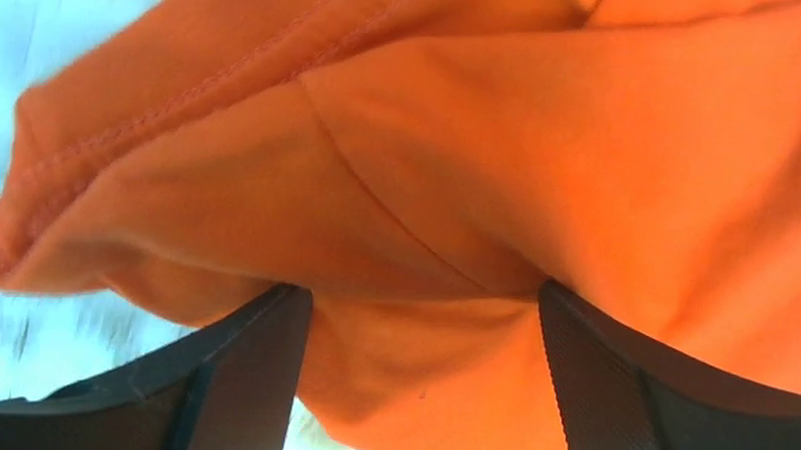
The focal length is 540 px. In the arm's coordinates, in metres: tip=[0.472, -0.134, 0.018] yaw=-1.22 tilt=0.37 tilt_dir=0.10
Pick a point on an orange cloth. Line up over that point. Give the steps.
Orange cloth: at (419, 103)
Spot straight below the gripper: (420, 290)
Offset right in the picture ≈ -0.001 m
Offset up in the picture ≈ 0.056 m
Picture right, in the arm's axes = (cos(yaw), sin(yaw)) = (cos(-1.22), sin(-1.22)) = (0.344, -0.939)
Picture up, in the arm's axes = (-sin(yaw), cos(yaw)) = (0.939, 0.344)
Move = offset right × picture right + offset up × picture up = -0.001 × (0.344, -0.939) + 0.056 × (0.939, 0.344) = (0.052, 0.020) m
Target = tip + move = (0.472, -0.134) + (0.052, 0.020) = (0.524, -0.114) m
Distance to move = √(0.052² + 0.020²) = 0.056 m
Lined up before moving (within 0.02 m)? 0.056 ≥ 0.02, so no
